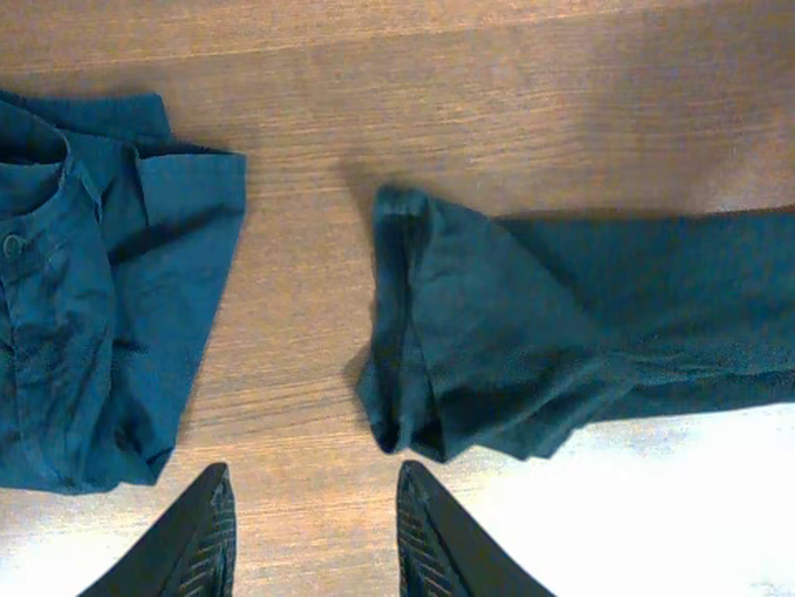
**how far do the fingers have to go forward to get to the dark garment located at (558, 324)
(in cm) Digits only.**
25.6

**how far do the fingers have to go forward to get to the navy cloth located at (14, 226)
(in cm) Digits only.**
24.1

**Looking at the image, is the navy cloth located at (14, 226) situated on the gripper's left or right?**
left

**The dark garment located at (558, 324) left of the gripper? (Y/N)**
N

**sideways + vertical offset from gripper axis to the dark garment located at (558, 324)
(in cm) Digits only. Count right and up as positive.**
16.6, -10.7

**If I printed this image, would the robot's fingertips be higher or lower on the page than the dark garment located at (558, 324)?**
lower

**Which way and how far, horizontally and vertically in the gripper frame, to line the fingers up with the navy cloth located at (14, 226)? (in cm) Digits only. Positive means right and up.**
-18.6, -3.1

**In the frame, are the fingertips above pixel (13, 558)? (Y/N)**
Y

